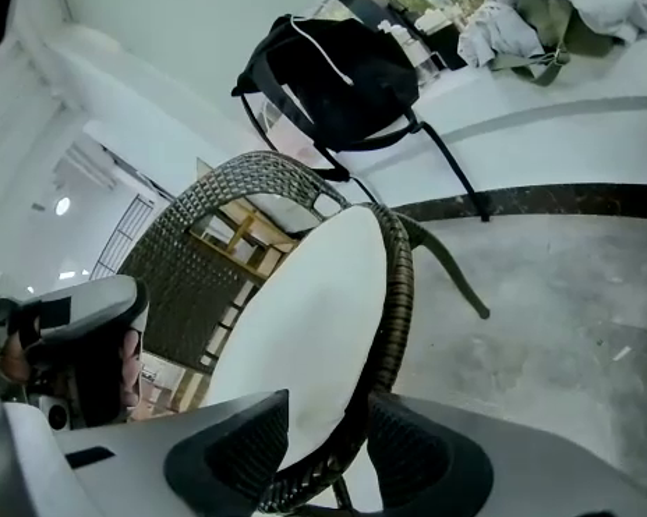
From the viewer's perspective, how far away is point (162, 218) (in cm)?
43.1

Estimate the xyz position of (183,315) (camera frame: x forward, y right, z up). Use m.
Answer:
(0.406, -0.310, -0.115)

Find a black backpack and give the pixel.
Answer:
(336, 80)

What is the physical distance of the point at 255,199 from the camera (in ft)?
4.702

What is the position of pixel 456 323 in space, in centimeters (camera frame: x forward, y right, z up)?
(45.2, 33.3, -15.4)

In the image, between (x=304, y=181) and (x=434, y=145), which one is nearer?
(x=304, y=181)

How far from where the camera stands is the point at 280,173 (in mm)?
370

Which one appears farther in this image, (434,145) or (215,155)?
(215,155)

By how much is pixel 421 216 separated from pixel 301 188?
1.837ft

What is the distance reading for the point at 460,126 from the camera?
0.397 m

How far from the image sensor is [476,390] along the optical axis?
325mm

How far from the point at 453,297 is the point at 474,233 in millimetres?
217

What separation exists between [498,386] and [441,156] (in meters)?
0.567

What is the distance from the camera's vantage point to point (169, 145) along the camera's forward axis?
4.245 ft

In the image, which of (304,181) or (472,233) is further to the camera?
(472,233)

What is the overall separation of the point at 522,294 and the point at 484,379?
0.210m

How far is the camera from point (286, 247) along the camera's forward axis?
1.632 meters

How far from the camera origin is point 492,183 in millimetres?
461
